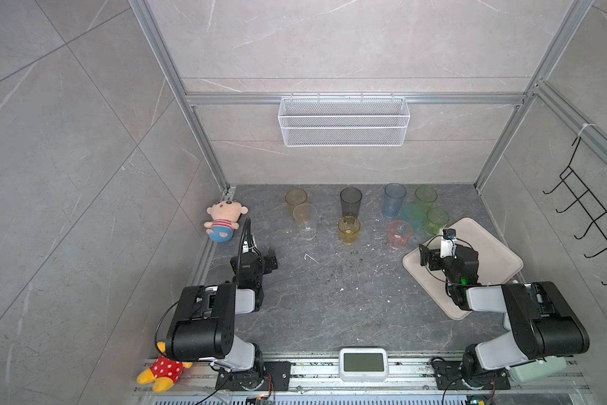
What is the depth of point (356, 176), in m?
1.23
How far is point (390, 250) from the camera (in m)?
1.02
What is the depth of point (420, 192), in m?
1.03
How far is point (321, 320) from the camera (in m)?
0.85
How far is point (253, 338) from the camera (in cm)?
82.0
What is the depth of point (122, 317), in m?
0.69
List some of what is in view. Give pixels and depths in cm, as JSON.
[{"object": "dark grey smoked glass", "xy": [350, 197], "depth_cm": 100.2}, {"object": "clear transparent glass", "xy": [304, 214], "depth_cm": 102.8}, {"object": "blue glass", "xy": [395, 193], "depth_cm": 102.3}, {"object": "teal glass", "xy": [414, 213], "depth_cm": 104.8}, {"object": "pink glass", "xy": [399, 233], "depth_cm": 106.1}, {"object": "tall green glass", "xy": [427, 198], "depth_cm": 100.3}]
